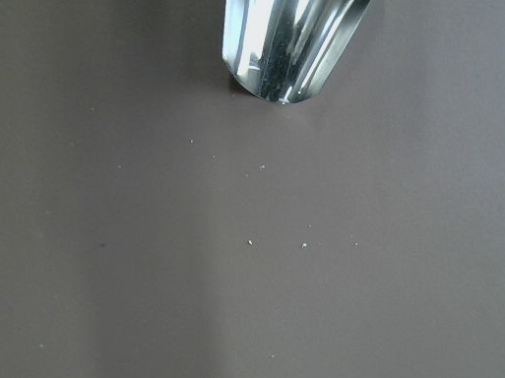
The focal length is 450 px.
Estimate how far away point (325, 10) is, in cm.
30.9
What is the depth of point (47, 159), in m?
0.33
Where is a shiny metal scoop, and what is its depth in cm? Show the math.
Position in the image: (287, 37)
Opposite edges: (222, 46), (345, 46)
Apparent size = 345 − 222 = 123 px
Physical size ≈ 8.3 cm
Distance = focal length × physical size / apparent size = 450 × 8.3 / 123 = 30.4 cm
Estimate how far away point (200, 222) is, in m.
0.33
